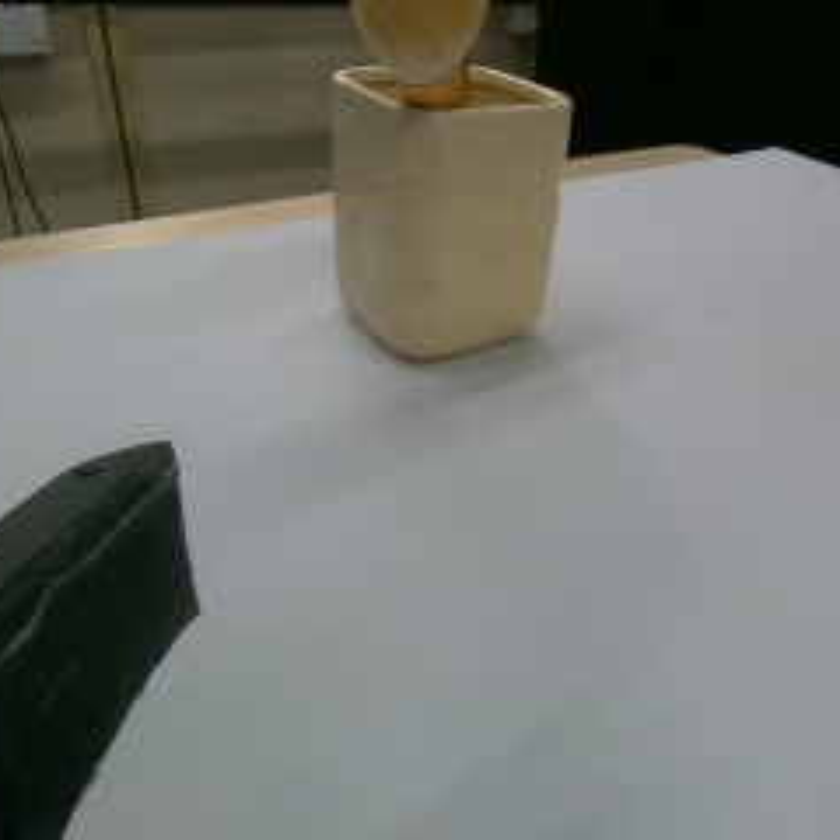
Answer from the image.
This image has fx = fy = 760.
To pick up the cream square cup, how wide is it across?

To grasp the cream square cup, the gripper must open about 94 millimetres.

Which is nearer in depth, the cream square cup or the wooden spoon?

Between the cream square cup and the wooden spoon, the lens is nearest to the wooden spoon.

